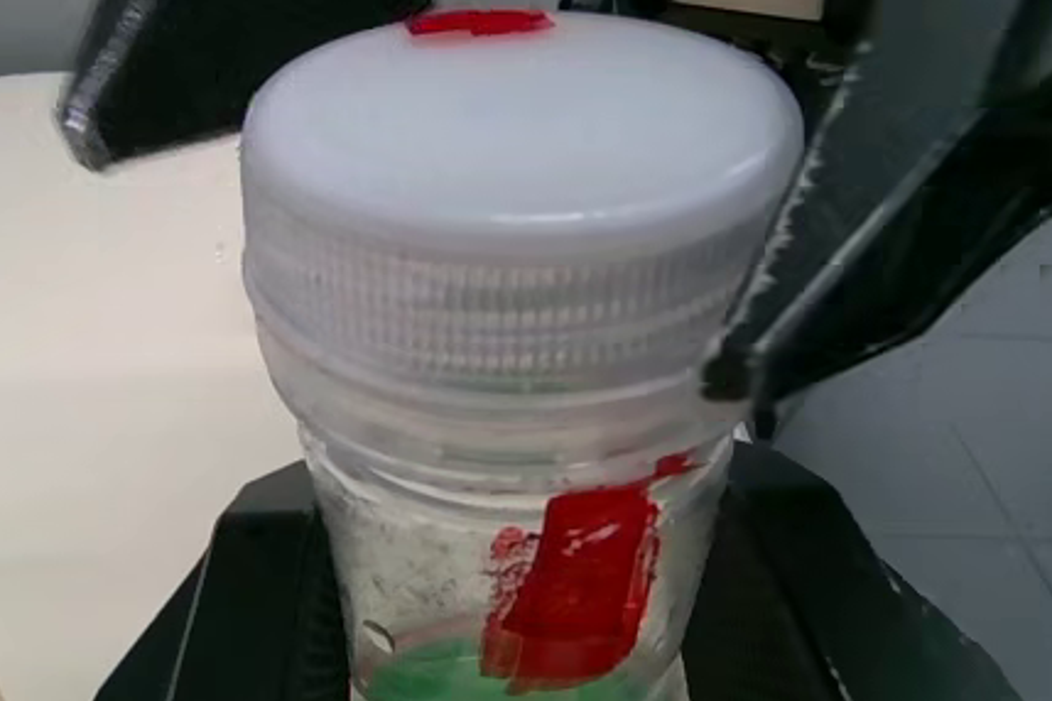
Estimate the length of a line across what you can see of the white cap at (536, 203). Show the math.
Physical size ≈ 3.3 cm
Endpoints: (246, 203), (776, 203)
Size in pixels = 776 - 246 = 530 px
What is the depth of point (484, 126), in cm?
6.1
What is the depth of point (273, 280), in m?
0.06
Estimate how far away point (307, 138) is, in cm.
6.0
